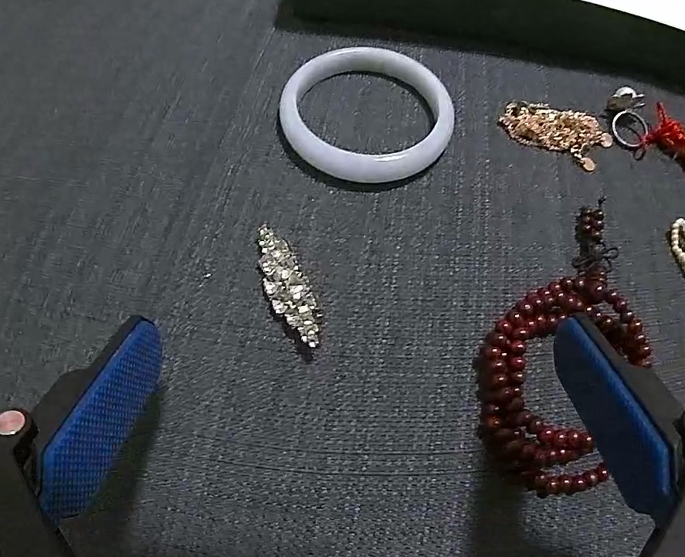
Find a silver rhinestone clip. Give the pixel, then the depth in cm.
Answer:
(287, 286), 14.5 cm

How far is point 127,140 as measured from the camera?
17.3 cm

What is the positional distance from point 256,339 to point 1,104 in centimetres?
17.7

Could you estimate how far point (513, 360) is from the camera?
0.448ft

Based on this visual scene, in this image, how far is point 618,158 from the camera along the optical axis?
18.0 cm

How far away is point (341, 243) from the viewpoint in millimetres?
159

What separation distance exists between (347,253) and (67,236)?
10.3 centimetres

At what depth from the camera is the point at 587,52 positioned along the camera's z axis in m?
0.20

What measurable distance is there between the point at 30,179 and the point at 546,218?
0.21 m

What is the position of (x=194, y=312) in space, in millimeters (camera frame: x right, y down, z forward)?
(-47, 12, 147)

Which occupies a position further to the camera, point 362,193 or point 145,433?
point 362,193

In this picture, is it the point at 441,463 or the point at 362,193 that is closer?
the point at 441,463

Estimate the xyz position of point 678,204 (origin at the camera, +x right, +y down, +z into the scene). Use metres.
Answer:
(0.149, -0.026, 0.172)

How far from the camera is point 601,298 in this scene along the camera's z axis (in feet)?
0.47

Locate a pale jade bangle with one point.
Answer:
(367, 114)

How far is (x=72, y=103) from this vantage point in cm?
18.1

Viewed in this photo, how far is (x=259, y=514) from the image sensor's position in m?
0.12

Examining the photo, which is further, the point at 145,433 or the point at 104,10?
the point at 104,10

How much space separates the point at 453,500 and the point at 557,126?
0.15 metres
